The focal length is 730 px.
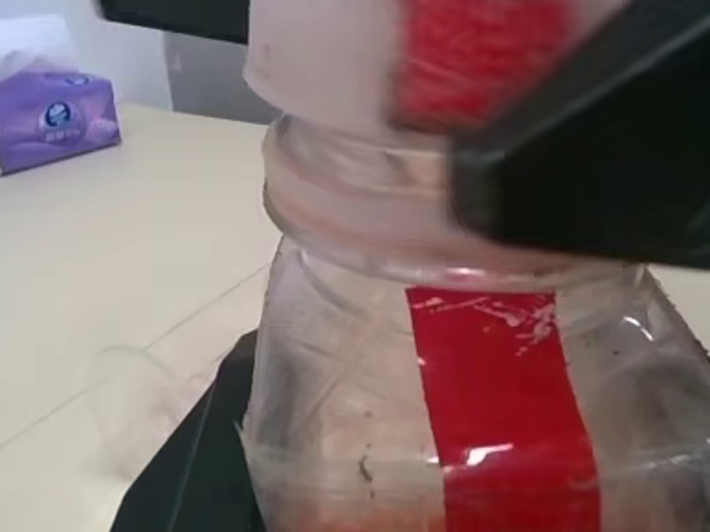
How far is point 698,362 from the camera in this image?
0.213ft

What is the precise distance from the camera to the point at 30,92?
2.153 feet

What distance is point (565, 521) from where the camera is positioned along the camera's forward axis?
56mm

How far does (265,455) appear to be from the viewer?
0.062 m

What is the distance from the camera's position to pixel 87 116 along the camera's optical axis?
27.04 inches

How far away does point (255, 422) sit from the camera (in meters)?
0.066

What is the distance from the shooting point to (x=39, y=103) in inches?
25.76

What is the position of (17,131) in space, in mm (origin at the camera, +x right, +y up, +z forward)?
(-294, 118, 642)

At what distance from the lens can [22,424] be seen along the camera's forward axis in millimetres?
319

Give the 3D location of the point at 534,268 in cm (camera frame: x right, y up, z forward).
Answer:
(1.5, 0.0, 5.9)

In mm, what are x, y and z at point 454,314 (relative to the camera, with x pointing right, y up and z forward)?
(8, -4, 60)

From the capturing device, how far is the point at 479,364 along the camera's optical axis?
0.193 ft
